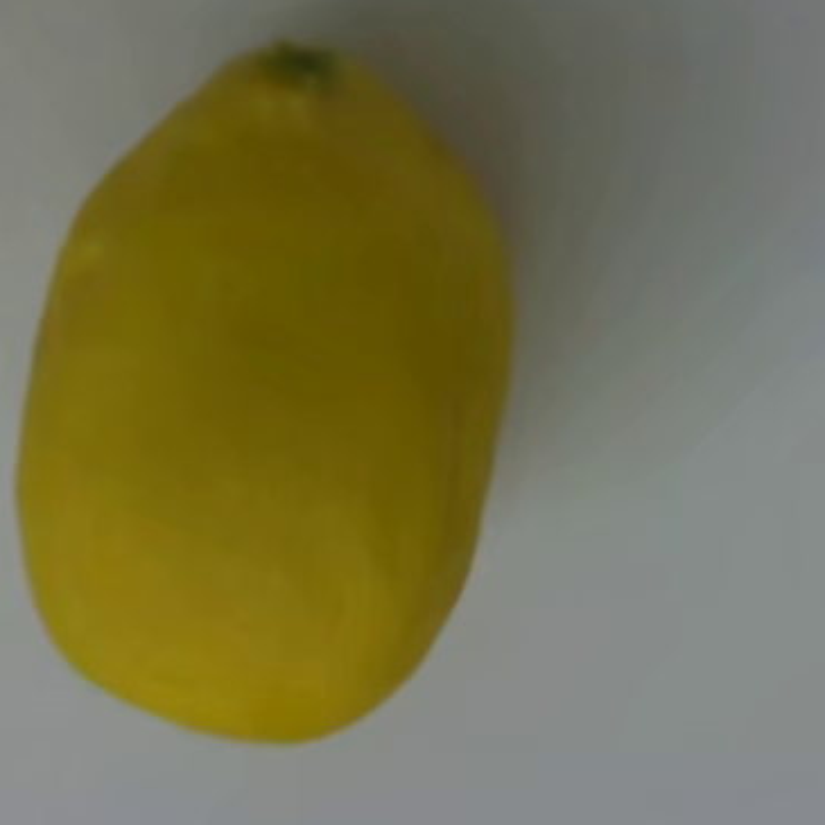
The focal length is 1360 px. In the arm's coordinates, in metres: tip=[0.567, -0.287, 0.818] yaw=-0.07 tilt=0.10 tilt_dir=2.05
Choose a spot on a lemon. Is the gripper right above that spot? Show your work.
Lemon: at (263, 407)
Spot straight below the gripper: (445, 485)
Error right in the picture ≈ -0.019 m
Error up in the picture ≈ 0.010 m
Picture right, in the arm's axes = (cos(yaw), sin(yaw)) = (cos(-0.07), sin(-0.07)) = (0.998, -0.070)
Picture up, in the arm's axes = (-sin(yaw), cos(yaw)) = (0.070, 0.998)
Move = error right × picture right + error up × picture up = -0.019 × (0.998, -0.070) + 0.010 × (0.070, 0.998) = (-0.018, 0.011) m
New position = tip + move = (0.567, -0.287) + (-0.018, 0.011) = (0.549, -0.276) m
Distance to move = √((-0.018)² + 0.011²) = 0.021 m
Lined up (within 0.02 m)? 0.021 ≥ 0.02, so no
